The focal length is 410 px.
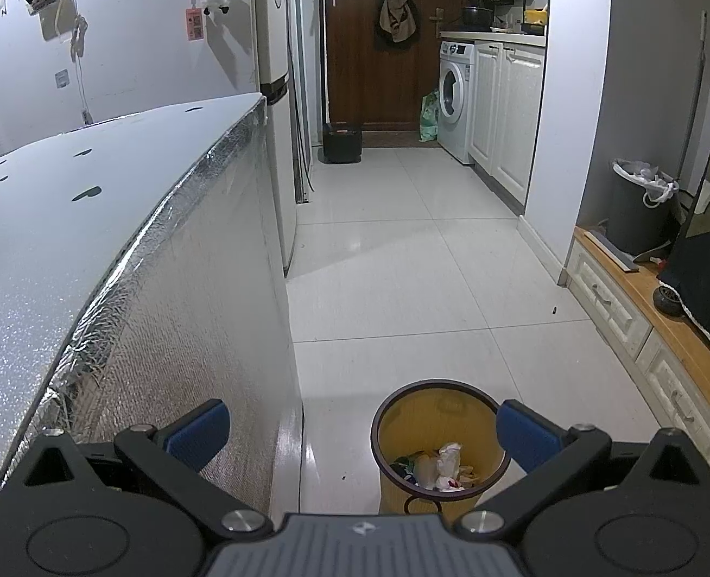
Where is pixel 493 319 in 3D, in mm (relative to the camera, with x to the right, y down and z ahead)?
(454, 99, 1276)

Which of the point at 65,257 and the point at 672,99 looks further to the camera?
the point at 672,99

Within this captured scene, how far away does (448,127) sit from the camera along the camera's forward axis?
2686 mm

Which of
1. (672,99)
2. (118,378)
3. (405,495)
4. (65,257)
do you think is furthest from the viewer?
(672,99)

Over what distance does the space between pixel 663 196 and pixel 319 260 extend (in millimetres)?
1262

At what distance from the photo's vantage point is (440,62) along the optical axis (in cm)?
257.0

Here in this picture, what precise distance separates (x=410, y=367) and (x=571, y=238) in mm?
785

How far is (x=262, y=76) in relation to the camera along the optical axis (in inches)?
41.81

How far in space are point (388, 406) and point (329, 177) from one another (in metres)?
1.891

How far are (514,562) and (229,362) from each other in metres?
0.324

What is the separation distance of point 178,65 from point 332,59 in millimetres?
2102

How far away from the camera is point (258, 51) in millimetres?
1010

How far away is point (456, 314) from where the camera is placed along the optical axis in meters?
1.308

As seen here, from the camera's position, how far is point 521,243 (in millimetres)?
1694

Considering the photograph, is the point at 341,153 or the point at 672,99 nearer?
the point at 672,99

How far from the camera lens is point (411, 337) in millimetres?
1218

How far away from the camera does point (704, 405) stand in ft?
2.260

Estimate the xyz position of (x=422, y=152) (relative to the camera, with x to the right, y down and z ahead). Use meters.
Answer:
(0.478, -0.981, 2.793)

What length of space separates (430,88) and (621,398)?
276.3 cm

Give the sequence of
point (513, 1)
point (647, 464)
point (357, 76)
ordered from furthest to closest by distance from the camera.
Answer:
1. point (357, 76)
2. point (513, 1)
3. point (647, 464)

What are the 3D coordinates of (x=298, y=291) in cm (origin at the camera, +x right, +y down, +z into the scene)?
(-19.7, 1.1, 142.3)

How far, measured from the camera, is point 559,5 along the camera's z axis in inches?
43.69

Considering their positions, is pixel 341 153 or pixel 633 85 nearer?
pixel 633 85
